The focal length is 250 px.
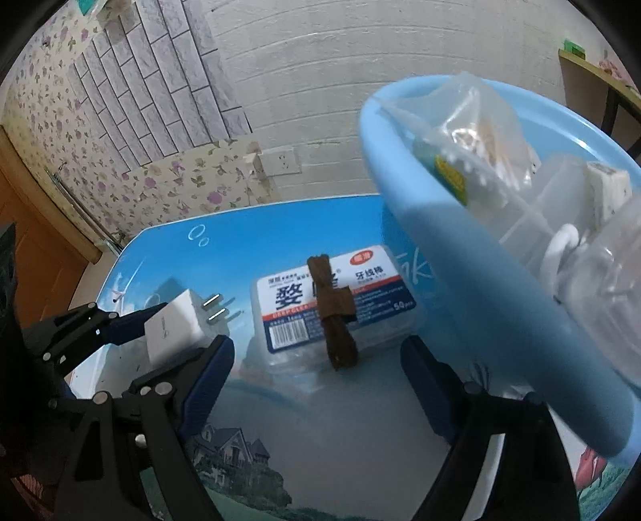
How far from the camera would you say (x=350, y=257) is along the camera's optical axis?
0.123 m

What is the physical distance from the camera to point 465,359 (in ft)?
0.341

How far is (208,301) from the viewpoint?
15.5 cm

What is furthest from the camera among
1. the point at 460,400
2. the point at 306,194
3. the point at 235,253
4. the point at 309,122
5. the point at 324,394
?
the point at 306,194

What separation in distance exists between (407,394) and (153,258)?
246 mm

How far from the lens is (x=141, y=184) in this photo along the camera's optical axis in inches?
31.07

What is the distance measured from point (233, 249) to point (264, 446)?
5.57 inches

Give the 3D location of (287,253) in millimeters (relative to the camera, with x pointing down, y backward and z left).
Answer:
(-12, -170, 21)

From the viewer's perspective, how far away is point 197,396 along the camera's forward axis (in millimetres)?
69

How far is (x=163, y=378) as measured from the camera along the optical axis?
0.098m

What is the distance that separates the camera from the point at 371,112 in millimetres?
69

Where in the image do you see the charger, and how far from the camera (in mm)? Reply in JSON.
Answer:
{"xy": [176, 325], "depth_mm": 123}

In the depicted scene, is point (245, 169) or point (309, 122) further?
point (245, 169)

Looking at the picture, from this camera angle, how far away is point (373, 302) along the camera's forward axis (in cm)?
10.4

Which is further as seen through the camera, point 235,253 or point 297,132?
point 297,132

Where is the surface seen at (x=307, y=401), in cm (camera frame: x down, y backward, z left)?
(6.5, -11.1, 0.5)

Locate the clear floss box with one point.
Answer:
(289, 322)

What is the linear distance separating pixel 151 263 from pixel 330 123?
556 millimetres

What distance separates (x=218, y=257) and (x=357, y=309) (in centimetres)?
12.9
